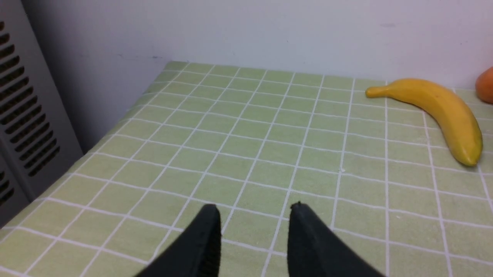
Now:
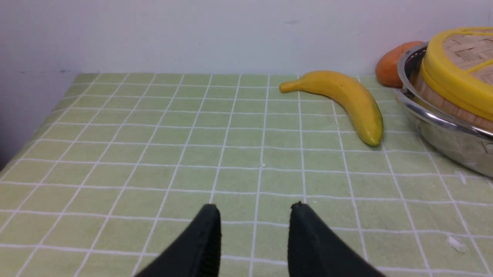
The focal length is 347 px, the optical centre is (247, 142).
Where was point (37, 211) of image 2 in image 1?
[127, 184]
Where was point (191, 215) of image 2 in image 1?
[265, 210]
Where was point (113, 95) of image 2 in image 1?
[199, 84]
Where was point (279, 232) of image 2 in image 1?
[357, 242]
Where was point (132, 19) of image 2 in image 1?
[226, 12]
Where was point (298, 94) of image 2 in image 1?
[385, 100]
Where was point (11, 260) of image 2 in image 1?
[102, 225]
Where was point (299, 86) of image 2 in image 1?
[388, 92]
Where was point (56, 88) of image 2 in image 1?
[148, 72]
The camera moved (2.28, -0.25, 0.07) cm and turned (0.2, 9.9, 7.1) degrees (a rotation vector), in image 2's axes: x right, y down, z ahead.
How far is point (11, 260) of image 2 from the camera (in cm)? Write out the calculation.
In image 1: (102, 225)
Lens distortion: small
With the camera's turn undone = (102, 225) rotated by (-0.2, -9.9, -7.1) degrees = (38, 257)
Disparity in x = 38 − 11 = 27 px
Pixels from centre = 38 − 247 = -209 px
Depth = (focal length × move right − pixels from centre × move ahead) / disparity = (347 × 2.28 − (-209) × 0.07) / 27 = (791.16 − (-14.63)) / 27 = 805.79 / 27 = 29.8 cm
